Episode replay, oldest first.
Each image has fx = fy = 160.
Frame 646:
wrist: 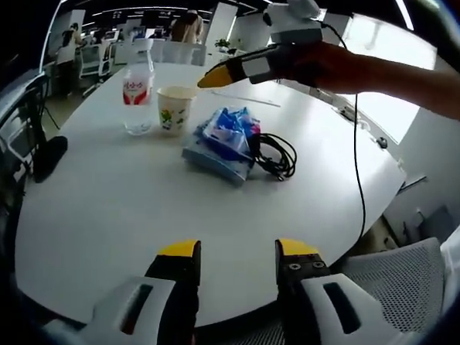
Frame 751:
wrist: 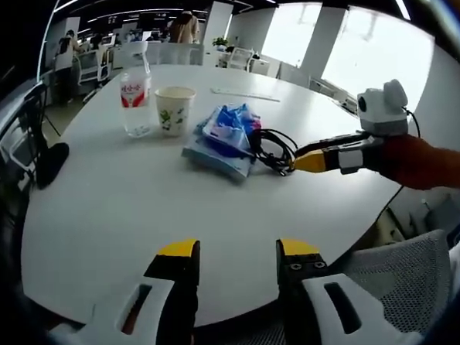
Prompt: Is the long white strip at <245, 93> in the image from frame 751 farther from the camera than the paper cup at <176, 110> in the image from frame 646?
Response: Yes.

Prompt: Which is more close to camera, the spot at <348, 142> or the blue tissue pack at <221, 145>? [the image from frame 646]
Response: blue tissue pack at <221, 145>

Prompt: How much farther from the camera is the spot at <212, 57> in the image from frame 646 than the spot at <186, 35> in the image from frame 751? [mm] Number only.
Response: 916

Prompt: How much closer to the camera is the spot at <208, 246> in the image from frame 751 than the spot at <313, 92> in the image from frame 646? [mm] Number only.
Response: 1975

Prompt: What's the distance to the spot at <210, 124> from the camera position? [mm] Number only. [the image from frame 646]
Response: 290

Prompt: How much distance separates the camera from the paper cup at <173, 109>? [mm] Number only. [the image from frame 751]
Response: 246

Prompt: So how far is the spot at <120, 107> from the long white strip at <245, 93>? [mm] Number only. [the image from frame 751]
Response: 442

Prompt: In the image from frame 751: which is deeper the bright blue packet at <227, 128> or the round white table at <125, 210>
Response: bright blue packet

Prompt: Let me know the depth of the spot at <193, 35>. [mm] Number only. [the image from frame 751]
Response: 1928

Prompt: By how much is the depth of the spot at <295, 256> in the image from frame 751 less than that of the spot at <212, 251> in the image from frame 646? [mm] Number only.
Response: 80

